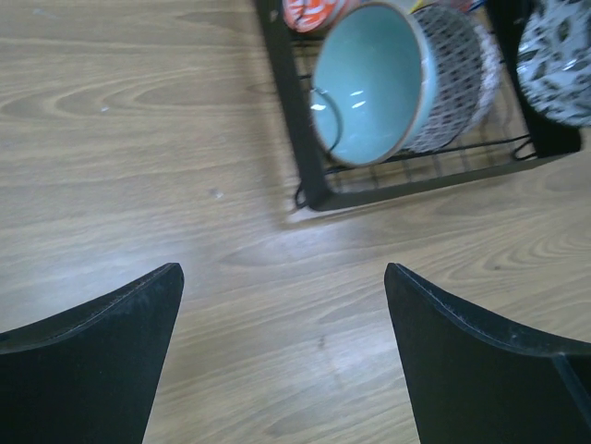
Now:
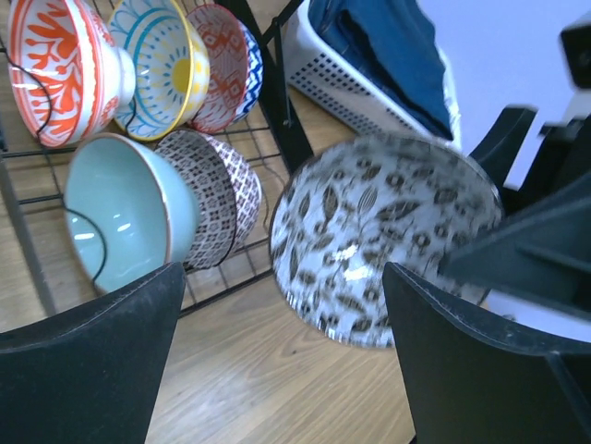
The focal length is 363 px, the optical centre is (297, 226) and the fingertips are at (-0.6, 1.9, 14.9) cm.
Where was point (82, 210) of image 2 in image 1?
[325, 88]
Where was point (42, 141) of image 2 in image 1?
[300, 27]
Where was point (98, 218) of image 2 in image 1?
[336, 96]
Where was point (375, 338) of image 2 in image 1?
out of view
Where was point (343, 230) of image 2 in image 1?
out of view
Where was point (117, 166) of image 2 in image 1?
[373, 39]
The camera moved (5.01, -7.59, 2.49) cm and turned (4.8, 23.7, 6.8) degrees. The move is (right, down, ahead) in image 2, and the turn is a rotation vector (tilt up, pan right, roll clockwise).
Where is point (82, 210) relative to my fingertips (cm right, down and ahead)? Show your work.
In image 1: (325, 88)
Lens distortion: small
Without the rotation = (325, 88) rotated by (-4.8, -23.7, -6.8) degrees = (156, 121)
Parallax in y = 121 - 210 = -89 px
Pixels from centre = 121 - 226 = -105 px
Depth = (focal length · move down - pixels from centre · move ahead) / parallax = (363 · (-7.59) - (-105) · 2.49) / (-89) = (-2755.17 - (-261.45)) / (-89) = -2493.72 / (-89) = 28.0 cm
Right of the camera ≈ -16.8 cm
Down from the camera ≈ -1.2 cm
From the fingertips = (right, down, depth) - fingertips = (-16.8, -1.2, 28.0) - (-0.6, 1.9, 14.9) = (-16.2, -3.1, 13.1) cm
Would closing now pinch that exact spot? no
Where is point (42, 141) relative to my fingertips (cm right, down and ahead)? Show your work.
In image 1: (300, 27)
Lens distortion: small
Without the rotation = (300, 27) rotated by (-4.8, -23.7, -6.8) degrees = (120, 58)
Parallax in y = 58 - 141 = -83 px
Pixels from centre = 58 - 226 = -168 px
Depth = (focal length · move down - pixels from centre · move ahead) / parallax = (363 · (-7.59) - (-168) · 2.49) / (-83) = (-2755.17 - (-418.32)) / (-83) = -2336.85 / (-83) = 28.2 cm
Right of the camera ≈ -20.1 cm
Down from the camera ≈ -6.7 cm
From the fingertips = (right, down, depth) - fingertips = (-20.1, -6.7, 28.2) - (-0.6, 1.9, 14.9) = (-19.5, -8.6, 13.3) cm
Would closing now pinch that exact spot? no
